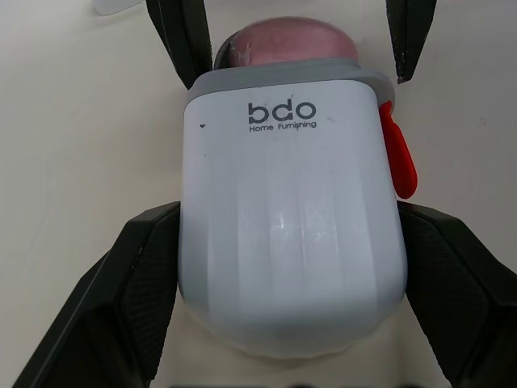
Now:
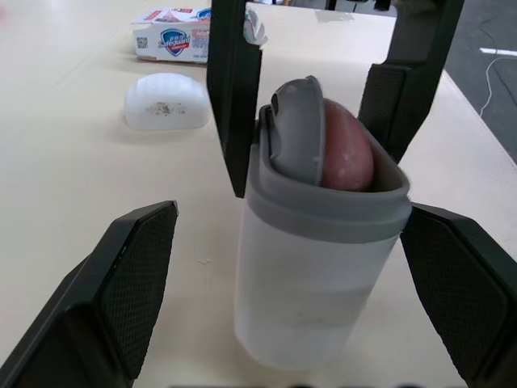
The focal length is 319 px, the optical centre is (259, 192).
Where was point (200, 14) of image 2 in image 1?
out of view
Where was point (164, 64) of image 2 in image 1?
out of view
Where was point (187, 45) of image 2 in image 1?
out of view
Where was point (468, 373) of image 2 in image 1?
on the gripper
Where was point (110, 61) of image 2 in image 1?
out of view
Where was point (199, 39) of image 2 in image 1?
out of view
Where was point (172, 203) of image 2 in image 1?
on the gripper
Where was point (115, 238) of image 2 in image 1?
on the gripper
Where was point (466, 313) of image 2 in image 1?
on the gripper
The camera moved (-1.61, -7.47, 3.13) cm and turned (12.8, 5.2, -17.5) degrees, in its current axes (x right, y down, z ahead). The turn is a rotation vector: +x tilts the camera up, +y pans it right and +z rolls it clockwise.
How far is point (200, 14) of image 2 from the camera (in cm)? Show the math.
Same point in image 1: out of view, so can't triangulate
Depth by eye: about 32.7 cm
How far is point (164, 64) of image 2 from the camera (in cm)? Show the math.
Same point in image 1: out of view, so can't triangulate
Depth by eye: about 32.7 cm
